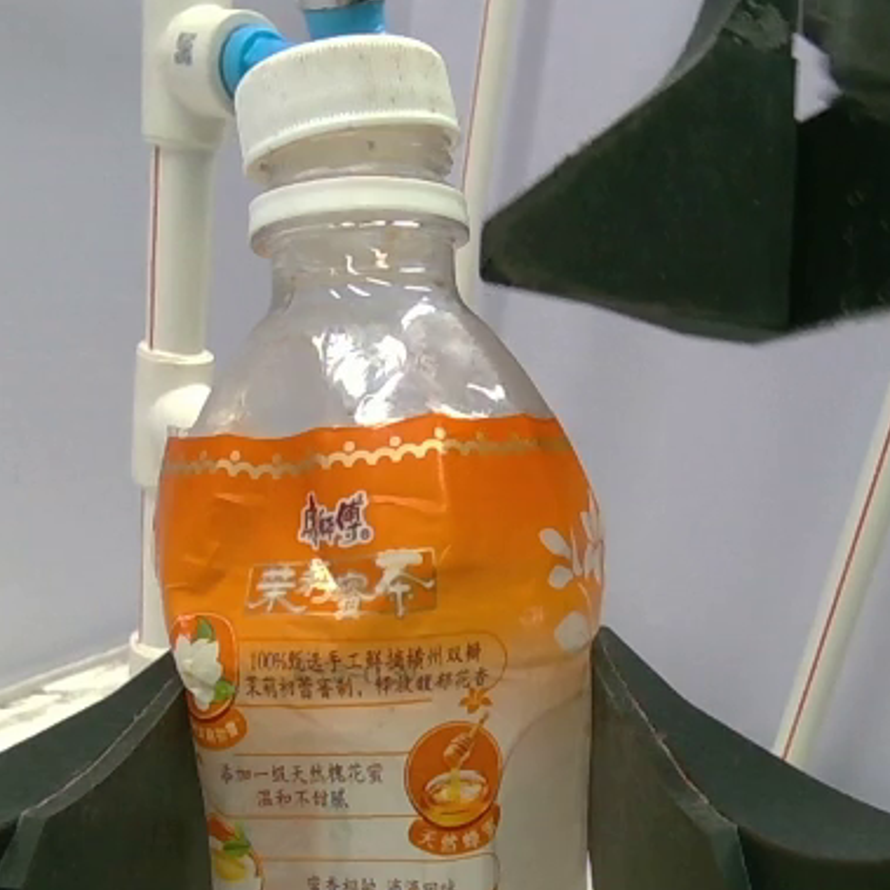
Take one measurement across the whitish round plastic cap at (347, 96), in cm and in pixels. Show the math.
Actual span ≈ 2.8 cm
Opposite edges: (238, 112), (450, 83)
Span in pixels = √((450 - 238)² + (112 - 83)²) = 214 px
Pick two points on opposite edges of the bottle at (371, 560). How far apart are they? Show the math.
Actual span ≈ 5.7 cm
Opposite edges: (160, 560), (602, 560)
Span in pixels = 602 - 160 = 442 px
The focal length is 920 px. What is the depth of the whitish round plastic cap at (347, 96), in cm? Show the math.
Depth = focal length × actual span / span in pixels = 920 × 2.8 / 214 = 12.0 cm
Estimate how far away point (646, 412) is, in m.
0.79
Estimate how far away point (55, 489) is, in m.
0.71
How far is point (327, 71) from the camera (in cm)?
11.4
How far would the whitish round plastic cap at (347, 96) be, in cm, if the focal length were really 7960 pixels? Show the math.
Depth = focal length × actual span / span in pixels = 7960 × 2.8 / 214 = 104.1 cm
